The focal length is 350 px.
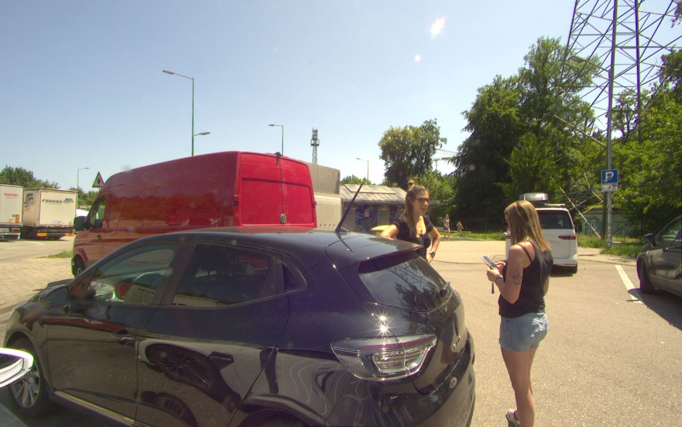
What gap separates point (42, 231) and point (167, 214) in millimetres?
29863

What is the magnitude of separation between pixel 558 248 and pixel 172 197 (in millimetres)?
5547

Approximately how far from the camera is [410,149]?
6539 cm

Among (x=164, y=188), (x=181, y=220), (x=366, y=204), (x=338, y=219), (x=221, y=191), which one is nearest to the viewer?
(x=221, y=191)

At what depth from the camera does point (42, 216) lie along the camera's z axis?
2698 centimetres

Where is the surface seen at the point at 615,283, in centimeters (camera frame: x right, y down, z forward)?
(678, 150, 862)

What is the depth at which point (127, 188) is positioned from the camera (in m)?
6.87

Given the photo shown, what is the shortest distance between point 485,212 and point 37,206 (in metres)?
51.3

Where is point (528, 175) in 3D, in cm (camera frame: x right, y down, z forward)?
(1690, -386, 3152)

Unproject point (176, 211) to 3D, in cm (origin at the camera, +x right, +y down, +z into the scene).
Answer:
(-268, -13, 566)

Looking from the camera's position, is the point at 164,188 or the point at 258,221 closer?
the point at 258,221

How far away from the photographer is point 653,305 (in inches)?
246

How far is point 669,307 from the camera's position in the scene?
6142mm

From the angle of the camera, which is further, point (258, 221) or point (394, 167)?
point (394, 167)

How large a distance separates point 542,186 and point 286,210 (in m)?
31.9

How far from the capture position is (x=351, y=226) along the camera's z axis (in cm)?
2919

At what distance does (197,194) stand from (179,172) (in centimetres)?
70

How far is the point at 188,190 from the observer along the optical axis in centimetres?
554

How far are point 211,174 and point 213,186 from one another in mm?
193

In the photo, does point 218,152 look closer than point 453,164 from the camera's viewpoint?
Yes

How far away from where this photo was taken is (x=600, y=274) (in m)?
10.0

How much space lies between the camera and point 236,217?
4.87 m

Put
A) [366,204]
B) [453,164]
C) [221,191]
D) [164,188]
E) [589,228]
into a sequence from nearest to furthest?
[221,191] → [164,188] → [366,204] → [589,228] → [453,164]
